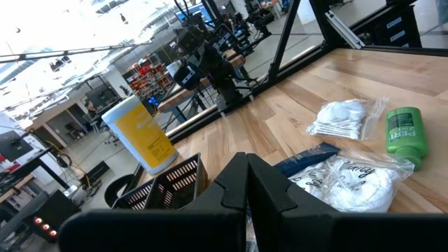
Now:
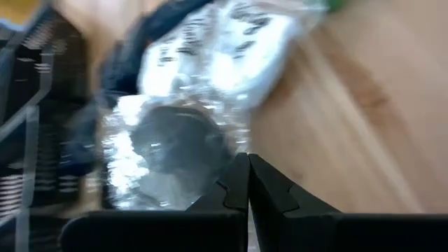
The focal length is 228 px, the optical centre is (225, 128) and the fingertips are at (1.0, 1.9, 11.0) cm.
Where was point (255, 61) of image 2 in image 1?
[369, 192]
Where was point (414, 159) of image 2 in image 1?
out of view
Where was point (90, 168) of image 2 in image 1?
out of view
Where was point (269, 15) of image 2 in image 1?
[374, 168]
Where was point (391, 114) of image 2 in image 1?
out of view
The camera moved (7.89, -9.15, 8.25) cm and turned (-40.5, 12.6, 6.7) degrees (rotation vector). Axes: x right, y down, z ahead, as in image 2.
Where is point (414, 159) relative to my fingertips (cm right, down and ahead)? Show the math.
In image 1: out of view, so can't triangulate
Depth ≈ 12.9 cm
Right of the camera = (x − centre x) × depth ÷ focal length = (414 − 225) × 12.9 ÷ 228 = 10.7 cm
Down from the camera = (y − centre y) × depth ÷ focal length = (159 − 128) × 12.9 ÷ 228 = 1.8 cm
From the fingertips = (right, down, depth) − fingertips = (10.7, 1.8, 12.9) − (1.0, 1.9, 11.0) = (9.7, -0.1, 1.9) cm
Would the fingertips close on that exact spot? no
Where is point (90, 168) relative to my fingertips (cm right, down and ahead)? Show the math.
In image 1: out of view, so can't triangulate
Depth ≈ 24.9 cm
Right of the camera ≈ -14.9 cm
Down from the camera ≈ 4.4 cm
From the fingertips = (right, down, depth) − fingertips = (-14.9, 4.4, 24.9) − (1.0, 1.9, 11.0) = (-15.9, 2.5, 13.9) cm
Would the fingertips close on that exact spot? no
